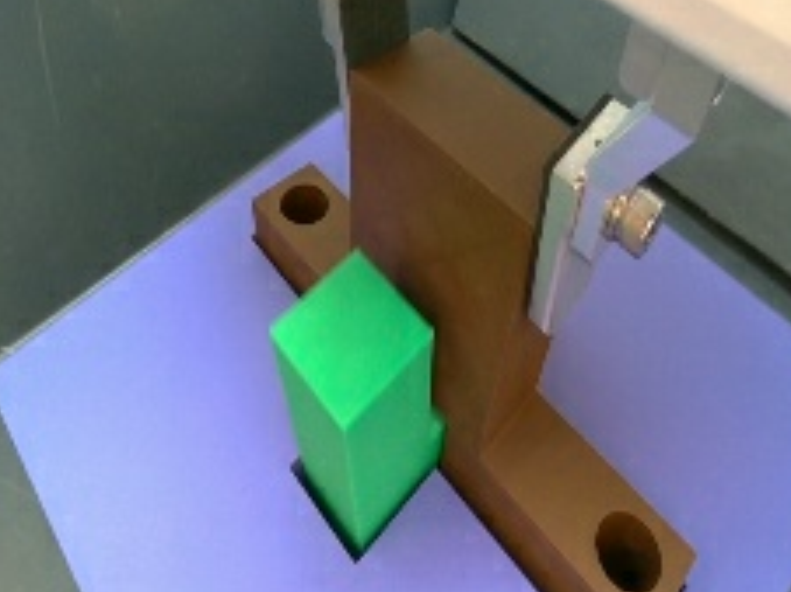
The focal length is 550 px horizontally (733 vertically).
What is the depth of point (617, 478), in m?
0.165
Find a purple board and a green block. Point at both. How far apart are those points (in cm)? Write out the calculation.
Purple board: at (148, 422), depth ≈ 18.4 cm
Green block: at (355, 359), depth ≈ 13.4 cm
Gap across the image ≈ 7.9 cm
Depth gap = 18.4 - 13.4 = 5.0 cm
Total distance = sqrt(gap across the image^2 + depth gap^2) = sqrt(7.9^2 + 5.0^2) = 9.3 cm
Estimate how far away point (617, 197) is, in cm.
10.5
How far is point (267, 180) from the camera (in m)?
0.240
